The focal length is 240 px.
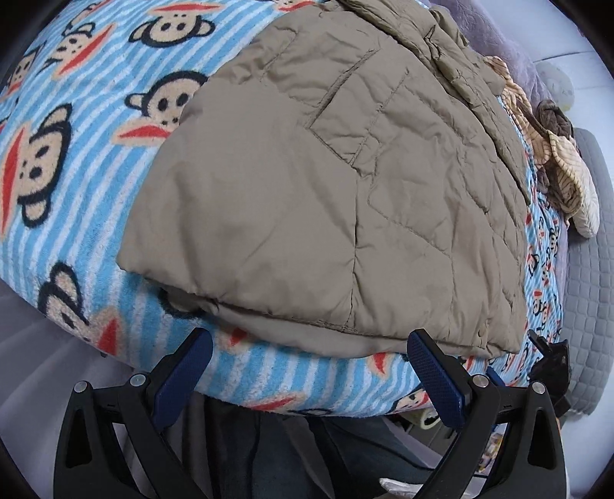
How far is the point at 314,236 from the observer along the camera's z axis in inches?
4.24

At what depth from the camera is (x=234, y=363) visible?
0.360 ft

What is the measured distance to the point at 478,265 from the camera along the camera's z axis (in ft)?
0.577

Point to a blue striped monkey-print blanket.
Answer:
(76,191)

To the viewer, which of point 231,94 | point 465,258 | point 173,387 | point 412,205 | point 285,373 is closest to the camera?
point 173,387

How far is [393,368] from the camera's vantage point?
160mm

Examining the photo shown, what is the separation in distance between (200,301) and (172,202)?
41 millimetres

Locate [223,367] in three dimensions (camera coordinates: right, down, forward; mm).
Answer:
(-44, 54, 107)

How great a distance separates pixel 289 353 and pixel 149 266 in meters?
0.086

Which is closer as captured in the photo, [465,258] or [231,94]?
[231,94]

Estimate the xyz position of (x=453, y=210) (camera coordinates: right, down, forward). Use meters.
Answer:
(0.120, -0.043, 0.168)

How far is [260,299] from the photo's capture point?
0.090 m

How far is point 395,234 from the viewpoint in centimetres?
13.9

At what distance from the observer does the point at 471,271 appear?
172mm

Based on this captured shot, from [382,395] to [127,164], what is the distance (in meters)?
0.227

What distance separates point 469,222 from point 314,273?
0.532 ft

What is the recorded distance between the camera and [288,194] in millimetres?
103

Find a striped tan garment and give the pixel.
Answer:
[568,180]

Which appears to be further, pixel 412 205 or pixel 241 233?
pixel 412 205
